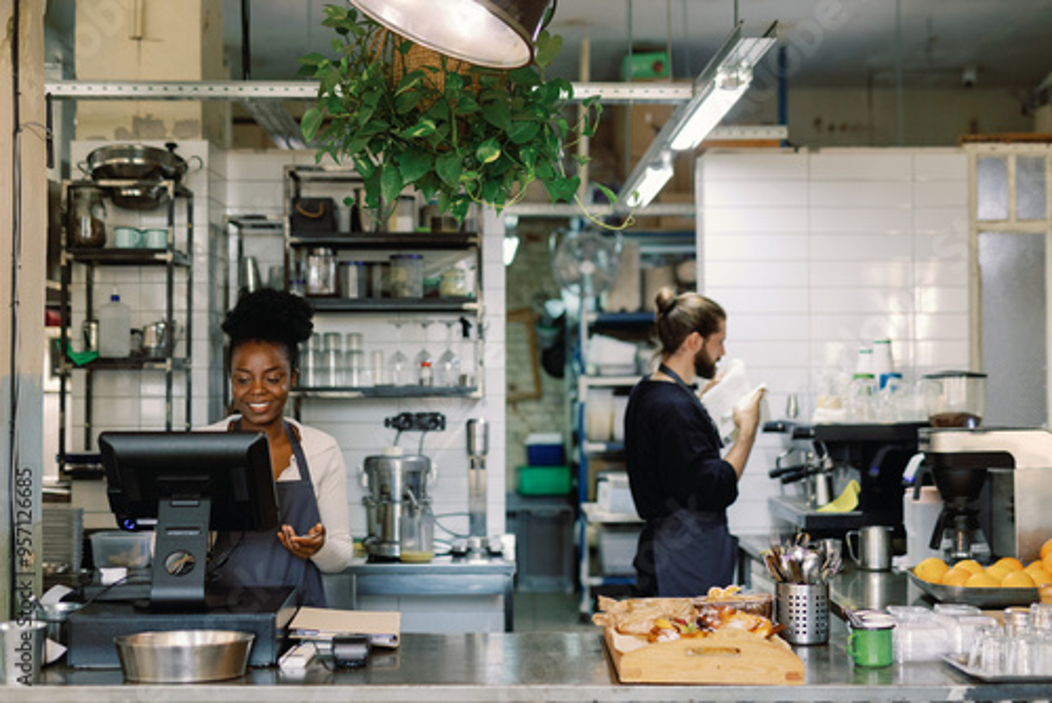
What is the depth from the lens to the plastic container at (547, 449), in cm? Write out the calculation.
Edge pixels: (525, 449), (565, 449)
Actual size across the view ≈ 32.7 cm
Size in the image = 565 − 525 = 40 px
Focal length ≈ 1100 px
Depth = focal length × actual size ÷ size in the image = 1100 × 32.7 ÷ 40 = 899.2 cm
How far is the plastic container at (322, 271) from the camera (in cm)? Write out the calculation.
Edge pixels: (321, 247), (321, 296)
Actual size across the view ≈ 25.2 cm
Size in the image = 296 − 247 = 49 px
Depth = focal length × actual size ÷ size in the image = 1100 × 25.2 ÷ 49 = 565.7 cm
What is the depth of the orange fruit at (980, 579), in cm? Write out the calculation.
Edge pixels: (965, 581), (1000, 581)
Actual size across the view ≈ 9.2 cm
Size in the image = 1000 − 965 = 35 px
Depth = focal length × actual size ÷ size in the image = 1100 × 9.2 ÷ 35 = 289.1 cm
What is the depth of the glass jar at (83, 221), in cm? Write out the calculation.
Edge pixels: (86, 186), (86, 248)
Actual size across the view ≈ 30.0 cm
Size in the image = 248 − 186 = 62 px
Depth = focal length × actual size ÷ size in the image = 1100 × 30.0 ÷ 62 = 532.3 cm
